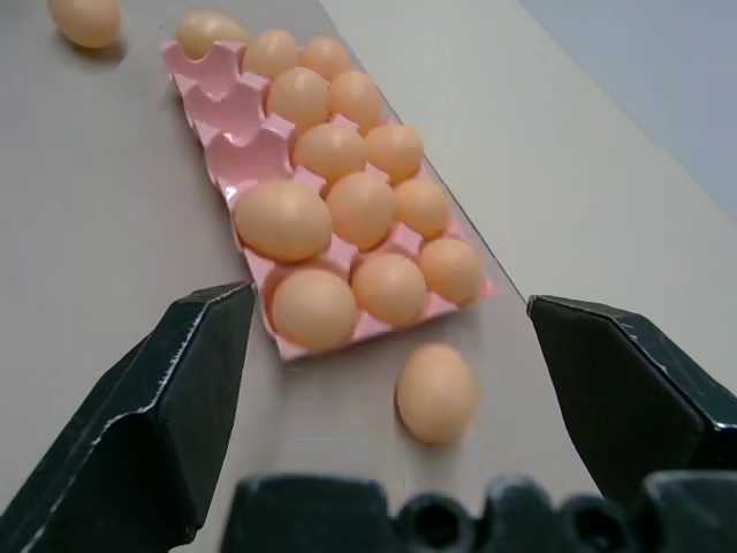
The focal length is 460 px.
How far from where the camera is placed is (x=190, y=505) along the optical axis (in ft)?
0.210

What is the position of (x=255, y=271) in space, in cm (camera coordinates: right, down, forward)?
(-5.1, -0.2, 21.7)

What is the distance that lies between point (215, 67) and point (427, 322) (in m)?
0.222

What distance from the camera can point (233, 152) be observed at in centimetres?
26.3

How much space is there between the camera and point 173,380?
6.0cm

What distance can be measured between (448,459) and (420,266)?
0.100 metres

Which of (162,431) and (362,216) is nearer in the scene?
(162,431)

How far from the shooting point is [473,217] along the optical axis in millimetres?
349

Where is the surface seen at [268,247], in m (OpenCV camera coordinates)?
(-0.045, -0.013, 0.218)

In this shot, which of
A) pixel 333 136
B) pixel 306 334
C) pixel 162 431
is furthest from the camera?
pixel 333 136

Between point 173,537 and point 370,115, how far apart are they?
0.290 m

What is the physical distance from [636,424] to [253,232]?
182mm

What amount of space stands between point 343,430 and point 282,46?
254 mm

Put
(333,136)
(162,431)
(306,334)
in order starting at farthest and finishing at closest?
(333,136), (306,334), (162,431)

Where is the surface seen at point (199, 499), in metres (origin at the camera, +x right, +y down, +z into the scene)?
(-0.024, 0.033, 0.066)

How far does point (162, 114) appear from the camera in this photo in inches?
11.80

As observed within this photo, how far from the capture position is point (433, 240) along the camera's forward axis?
27.5 centimetres

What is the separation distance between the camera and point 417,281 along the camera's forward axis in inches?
9.09

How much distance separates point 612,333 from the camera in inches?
2.81

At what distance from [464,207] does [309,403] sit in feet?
0.676

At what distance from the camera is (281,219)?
21.7cm

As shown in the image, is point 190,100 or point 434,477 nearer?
point 434,477

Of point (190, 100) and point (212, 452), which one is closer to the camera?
point (212, 452)
